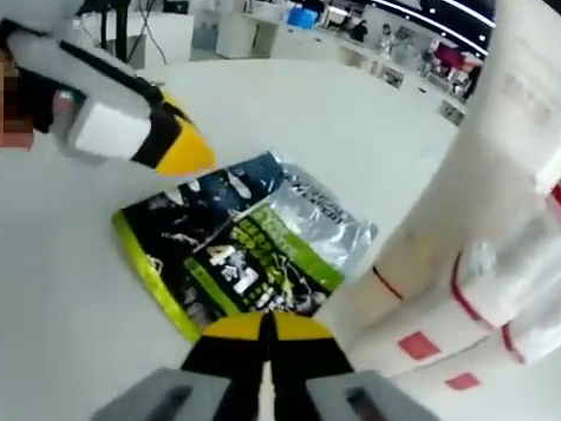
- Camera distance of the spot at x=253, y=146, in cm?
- Somewhere near 23.2 cm.
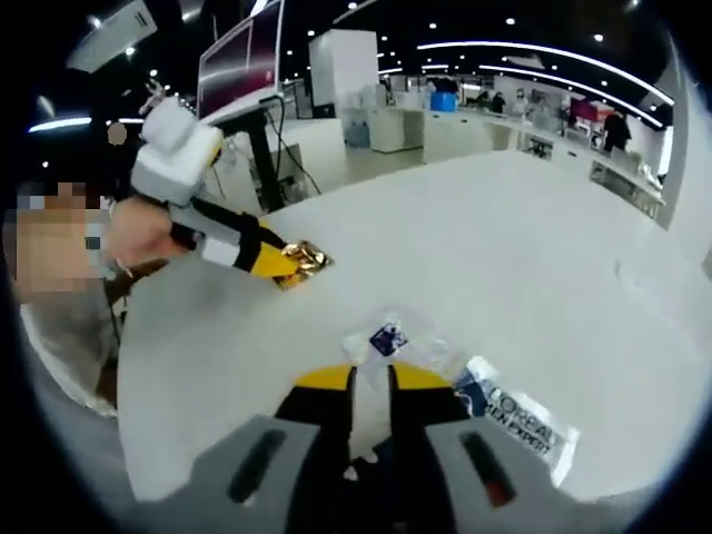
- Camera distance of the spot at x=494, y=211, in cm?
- Somewhere near 30.4 cm.
